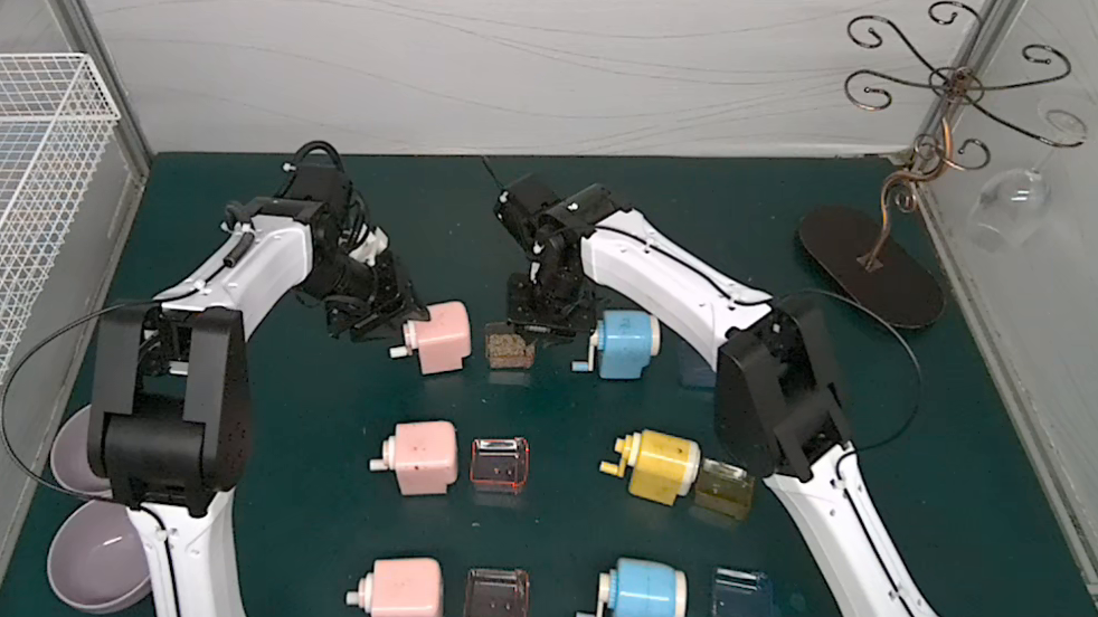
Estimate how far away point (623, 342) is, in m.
0.945
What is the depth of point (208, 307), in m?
0.572
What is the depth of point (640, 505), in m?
0.903
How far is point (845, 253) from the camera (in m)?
1.101
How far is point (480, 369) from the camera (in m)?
1.016
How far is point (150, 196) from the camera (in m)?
1.203
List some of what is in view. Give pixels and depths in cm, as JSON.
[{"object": "black metal hook stand", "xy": [888, 277], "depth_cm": 107.7}, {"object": "blue tray front row", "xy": [739, 599], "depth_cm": 83.8}, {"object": "blue sharpener front row", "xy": [641, 599], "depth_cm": 75.9}, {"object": "yellow sharpener", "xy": [662, 468], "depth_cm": 85.2}, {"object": "clear glass cup", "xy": [1006, 206], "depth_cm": 89.5}]
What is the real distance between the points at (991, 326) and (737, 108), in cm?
45.3
